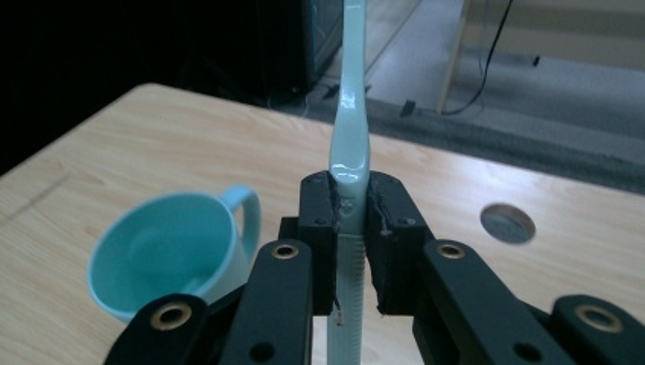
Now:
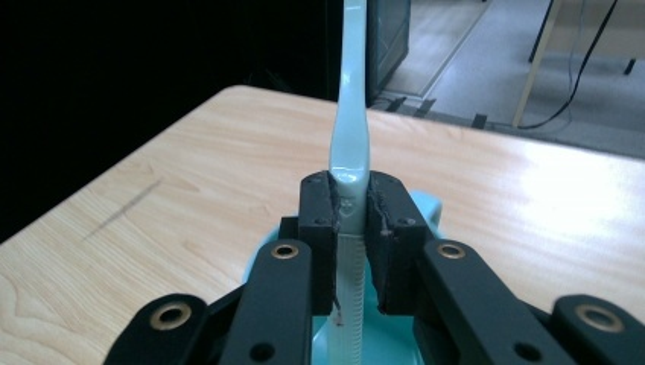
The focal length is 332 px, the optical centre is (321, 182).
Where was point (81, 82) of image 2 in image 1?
out of view
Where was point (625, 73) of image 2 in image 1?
[534, 65]
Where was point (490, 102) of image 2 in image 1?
[419, 89]
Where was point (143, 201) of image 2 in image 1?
[51, 194]
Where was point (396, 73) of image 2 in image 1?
[335, 59]
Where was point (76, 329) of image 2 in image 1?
out of view
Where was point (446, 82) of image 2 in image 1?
[382, 69]
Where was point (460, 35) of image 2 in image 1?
[398, 23]
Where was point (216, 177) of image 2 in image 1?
[120, 171]
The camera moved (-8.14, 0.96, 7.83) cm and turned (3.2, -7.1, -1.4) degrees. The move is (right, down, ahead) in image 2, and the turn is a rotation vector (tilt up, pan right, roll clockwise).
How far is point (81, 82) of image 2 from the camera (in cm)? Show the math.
In image 1: out of view, so can't triangulate
Depth ≈ 90.1 cm
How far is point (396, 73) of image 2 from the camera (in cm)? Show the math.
In image 1: (335, 59)
Lens distortion: small
Corrected for the turn = (335, 59) rotated by (-3.2, 7.1, 1.4) degrees = (379, 79)
Shift in x = 379 − 396 = -17 px
Pixels from centre = 379 − 321 = 58 px
Depth = (focal length × move right − pixels from centre × move ahead) / shift = (332 × (-8.14) − 58 × 7.83) / (-17) = (-2702.48 − 454.14) / (-17) = -3156.62 / (-17) = 185.7 cm
